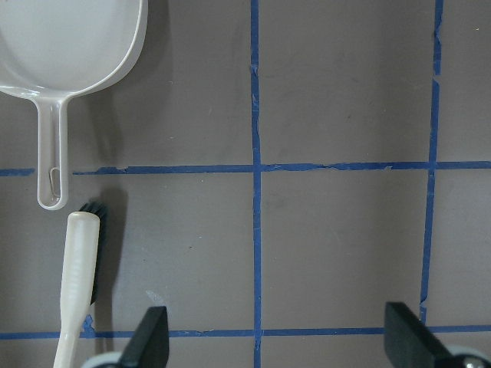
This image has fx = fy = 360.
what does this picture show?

it's a view down onto a grey surface marked with blue lines, with a round white thing with a handle at the top left, a white-handled brush below it, and dark gripper fingers at the bottom edge.

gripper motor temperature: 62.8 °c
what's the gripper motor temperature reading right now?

62.8 °c

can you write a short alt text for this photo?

a robot gripper's view of a grey surface with a grid of blue lines and a couple of white-handled items on the left.

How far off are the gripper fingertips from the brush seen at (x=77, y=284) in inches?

14.7

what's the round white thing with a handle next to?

it's just above a white-handled item with dark bristles, on the left side of the grey surface.

